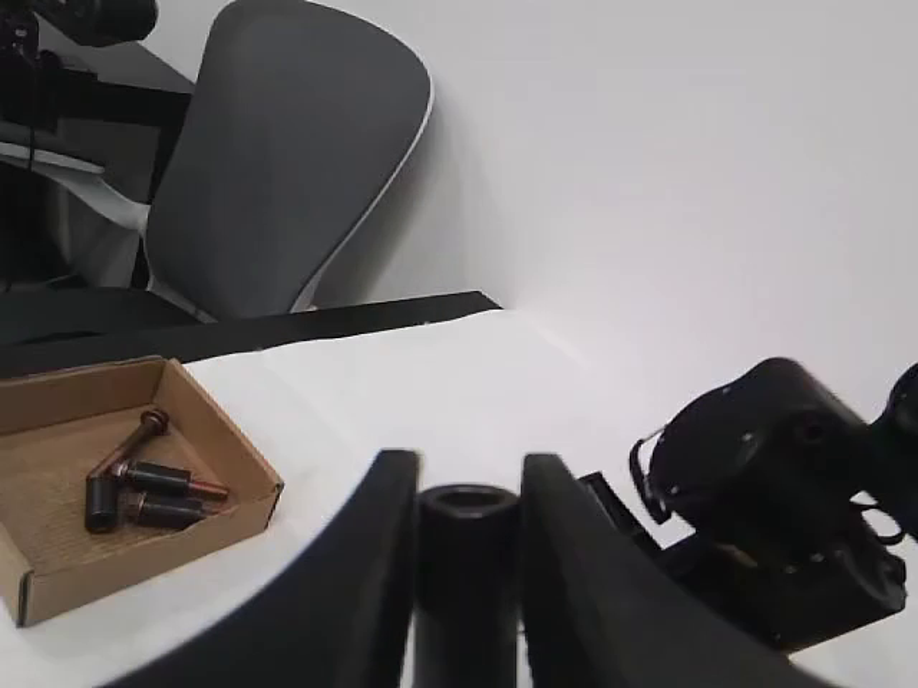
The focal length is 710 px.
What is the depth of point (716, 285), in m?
0.763
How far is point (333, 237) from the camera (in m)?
0.997
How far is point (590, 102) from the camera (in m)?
0.840
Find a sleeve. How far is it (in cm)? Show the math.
Position in the image: (466, 575)
Opposite edges: (417, 585), (516, 588)
Size in the image = √((516 - 417)² + (588 - 585)²) = 99 px
Real size ≈ 1.5 cm
Depth = focal length × real size / size in the image = 710 × 1.5 / 99 = 10.8 cm
